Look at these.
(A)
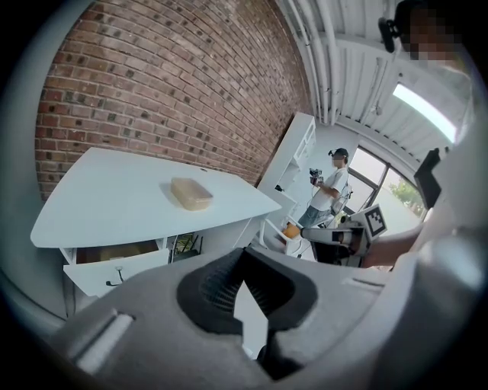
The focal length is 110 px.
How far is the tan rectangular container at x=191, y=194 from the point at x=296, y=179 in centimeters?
242.1 centimeters.

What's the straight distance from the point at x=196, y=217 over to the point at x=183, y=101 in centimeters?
69.4 centimeters.

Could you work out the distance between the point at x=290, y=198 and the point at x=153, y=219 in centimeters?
148.8 centimeters.

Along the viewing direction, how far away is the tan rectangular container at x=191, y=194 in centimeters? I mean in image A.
36.5 centimeters.

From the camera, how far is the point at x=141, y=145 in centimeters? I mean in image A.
50.8 centimeters.

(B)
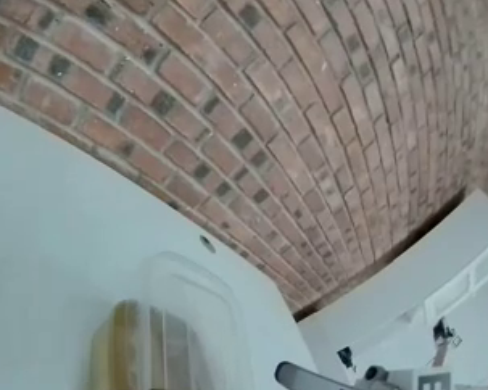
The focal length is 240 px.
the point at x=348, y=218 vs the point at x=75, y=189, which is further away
The point at x=348, y=218.

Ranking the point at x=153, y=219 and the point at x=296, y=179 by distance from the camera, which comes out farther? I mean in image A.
The point at x=296, y=179.

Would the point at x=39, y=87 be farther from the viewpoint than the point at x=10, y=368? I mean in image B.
Yes.

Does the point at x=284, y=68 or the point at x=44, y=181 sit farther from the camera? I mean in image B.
The point at x=284, y=68.

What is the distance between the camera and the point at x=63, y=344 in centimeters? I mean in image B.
12.9 centimeters.

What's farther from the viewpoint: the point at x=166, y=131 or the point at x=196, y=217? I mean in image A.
The point at x=166, y=131.

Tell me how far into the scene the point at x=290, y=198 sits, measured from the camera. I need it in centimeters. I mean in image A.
146.9 centimeters.

